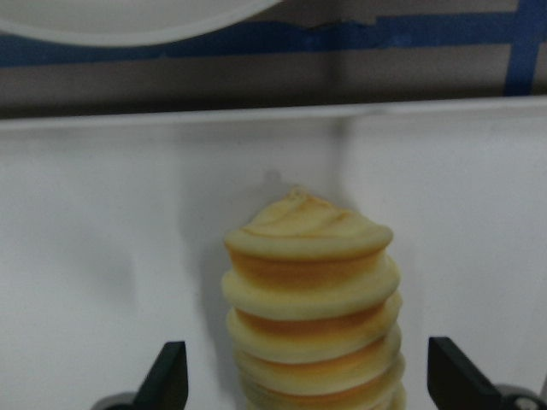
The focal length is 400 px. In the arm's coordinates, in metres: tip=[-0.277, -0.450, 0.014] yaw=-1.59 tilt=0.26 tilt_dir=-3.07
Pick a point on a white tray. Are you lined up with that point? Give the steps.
White tray: at (118, 205)
Going straight down, the gripper lands at: (304, 348)
Error right in the image ≈ -0.070 m
Error up in the image ≈ 0.059 m
Image right, in the arm's axes = (cos(yaw), sin(yaw)) = (cos(-1.59), sin(-1.59)) = (-0.019, -1.000)
Image up, in the arm's axes = (-sin(yaw), cos(yaw)) = (1.000, -0.019)
Move = error right × image right + error up × image up = -0.070 × (-0.019, -1.000) + 0.059 × (1.000, -0.019) = (0.060, 0.069) m
New position = tip + move = (-0.277, -0.450) + (0.060, 0.069) = (-0.217, -0.381) m
Length of the move = √(0.060² + 0.069²) = 0.091 m
Lined up (within 0.02 m)? 0.091 ≥ 0.02, so no
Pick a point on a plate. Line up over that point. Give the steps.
Plate: at (73, 21)
Going straight down, the gripper lands at: (304, 348)
Error right in the image ≈ -0.063 m
Error up in the image ≈ 0.121 m
Image right, in the arm's axes = (cos(yaw), sin(yaw)) = (cos(-1.59), sin(-1.59)) = (-0.019, -1.000)
Image up, in the arm's axes = (-sin(yaw), cos(yaw)) = (1.000, -0.019)
Move = error right × image right + error up × image up = -0.063 × (-0.019, -1.000) + 0.121 × (1.000, -0.019) = (0.122, 0.061) m
New position = tip + move = (-0.277, -0.450) + (0.122, 0.061) = (-0.155, -0.389) m
Length of the move = √(0.122² + 0.061²) = 0.136 m
Lined up before the move (within 0.02 m)? 0.136 ≥ 0.02, so no
